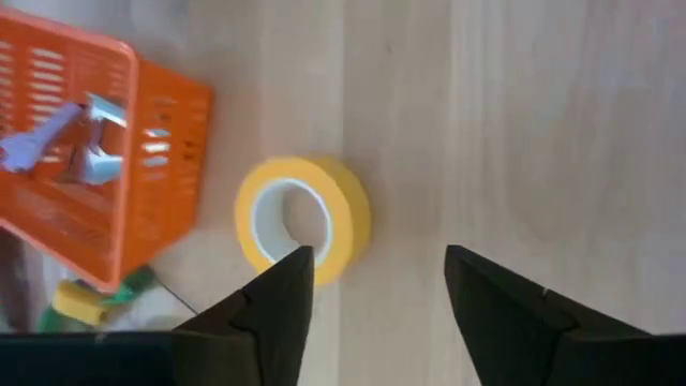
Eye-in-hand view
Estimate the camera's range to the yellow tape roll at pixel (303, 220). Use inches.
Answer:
7.1 inches
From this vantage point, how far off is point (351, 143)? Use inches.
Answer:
6.5 inches
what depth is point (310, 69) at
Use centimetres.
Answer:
16.7 centimetres
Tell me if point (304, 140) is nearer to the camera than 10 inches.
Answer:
yes
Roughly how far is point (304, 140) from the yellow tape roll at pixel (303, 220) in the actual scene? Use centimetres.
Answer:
4.1 centimetres
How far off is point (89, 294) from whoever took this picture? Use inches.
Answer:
9.4 inches
